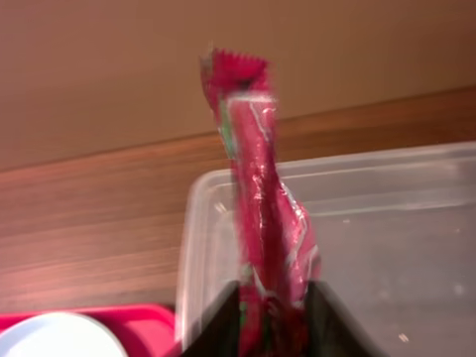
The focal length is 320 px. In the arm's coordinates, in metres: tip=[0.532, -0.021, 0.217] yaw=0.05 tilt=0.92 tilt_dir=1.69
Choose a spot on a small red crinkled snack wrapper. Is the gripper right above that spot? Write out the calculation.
Small red crinkled snack wrapper: pixel (278, 248)
Going straight down, the gripper lands at: (275, 295)
Error right in the picture: about 0.002 m
Error up in the picture: about 0.011 m
Picture right, in the arm's axes = (cos(yaw), sin(yaw)) = (cos(0.05), sin(0.05)) = (0.999, 0.050)
Picture up, in the arm's axes = (-sin(yaw), cos(yaw)) = (-0.050, 0.999)
Move = error right * picture right + error up * picture up = 0.002 * (0.999, 0.050) + 0.011 * (-0.050, 0.999) = (0.001, 0.011) m
Target = tip + move = (0.532, -0.021) + (0.001, 0.011) = (0.533, -0.010) m
Length of the move = sqrt(0.001^2 + 0.011^2) = 0.011 m
Lined up (within 0.02 m)? 0.011 < 0.02, so yes
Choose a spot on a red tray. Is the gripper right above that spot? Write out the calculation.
Red tray: pixel (142, 323)
Going straight down, the gripper lands at: (275, 295)
Error right in the picture: about -0.150 m
Error up in the picture: about 0.005 m (as if seen from straight overhead; perspective puts the point's pixel below the landing spot)
Picture right, in the arm's axes = (cos(yaw), sin(yaw)) = (cos(0.05), sin(0.05)) = (0.999, 0.050)
Picture up, in the arm's axes = (-sin(yaw), cos(yaw)) = (-0.050, 0.999)
Move = error right * picture right + error up * picture up = -0.150 * (0.999, 0.050) + 0.005 * (-0.050, 0.999) = (-0.150, -0.003) m
Target = tip + move = (0.532, -0.021) + (-0.150, -0.003) = (0.382, -0.024) m
Length of the move = sqrt((-0.150)^2 + (-0.003)^2) = 0.150 m
Lined up (within 0.02 m)? 0.150 >= 0.02, so no
